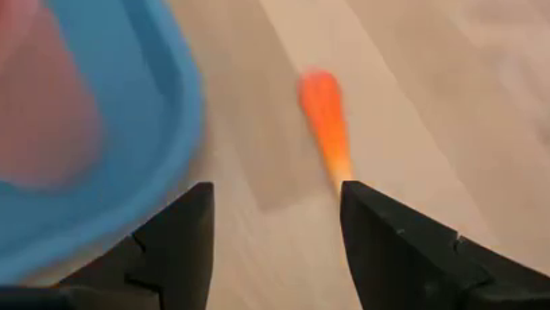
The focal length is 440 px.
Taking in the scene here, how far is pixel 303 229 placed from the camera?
0.688ft

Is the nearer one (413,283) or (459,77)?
(413,283)

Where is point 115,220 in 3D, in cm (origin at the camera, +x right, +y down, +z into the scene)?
(-6.8, 2.8, 18.2)

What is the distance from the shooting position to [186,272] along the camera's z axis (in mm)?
72

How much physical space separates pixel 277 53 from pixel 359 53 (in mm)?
46

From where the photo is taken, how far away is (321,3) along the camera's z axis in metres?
0.256

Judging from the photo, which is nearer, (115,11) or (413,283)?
(413,283)

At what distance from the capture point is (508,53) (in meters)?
0.246

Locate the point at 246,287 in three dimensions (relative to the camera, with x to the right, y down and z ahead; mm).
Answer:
(-14, 59, 200)

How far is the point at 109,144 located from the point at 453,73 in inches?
7.36

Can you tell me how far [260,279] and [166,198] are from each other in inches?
2.21

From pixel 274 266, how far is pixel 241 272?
0.015 m

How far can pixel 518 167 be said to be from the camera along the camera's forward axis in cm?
22.4

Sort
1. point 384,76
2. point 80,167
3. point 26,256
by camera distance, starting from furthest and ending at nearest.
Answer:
point 384,76 > point 80,167 > point 26,256

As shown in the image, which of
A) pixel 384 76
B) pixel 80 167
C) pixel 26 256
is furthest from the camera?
pixel 384 76

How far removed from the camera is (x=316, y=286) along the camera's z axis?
0.659ft

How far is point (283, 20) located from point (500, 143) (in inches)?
5.17

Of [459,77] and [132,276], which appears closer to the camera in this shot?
[132,276]

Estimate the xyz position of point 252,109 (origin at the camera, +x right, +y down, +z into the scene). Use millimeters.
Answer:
(-12, -24, 231)

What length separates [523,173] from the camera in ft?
0.730

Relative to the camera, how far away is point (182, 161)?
197mm

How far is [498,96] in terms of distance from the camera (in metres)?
0.237

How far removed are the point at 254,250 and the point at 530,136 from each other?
5.88 inches
